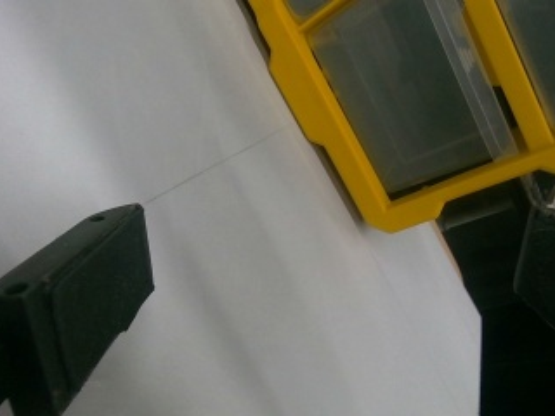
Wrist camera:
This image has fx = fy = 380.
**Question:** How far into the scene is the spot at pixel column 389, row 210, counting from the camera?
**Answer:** 23.2 centimeters

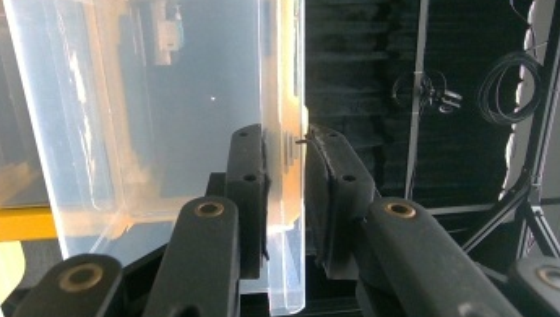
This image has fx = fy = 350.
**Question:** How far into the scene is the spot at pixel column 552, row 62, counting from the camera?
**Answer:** 120.1 centimeters

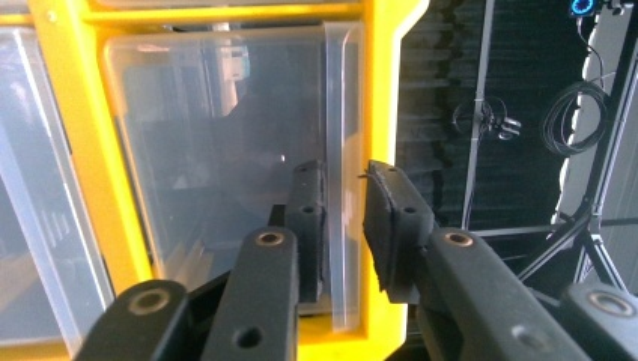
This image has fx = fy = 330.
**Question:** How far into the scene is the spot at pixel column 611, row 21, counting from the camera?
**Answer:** 189.5 centimeters

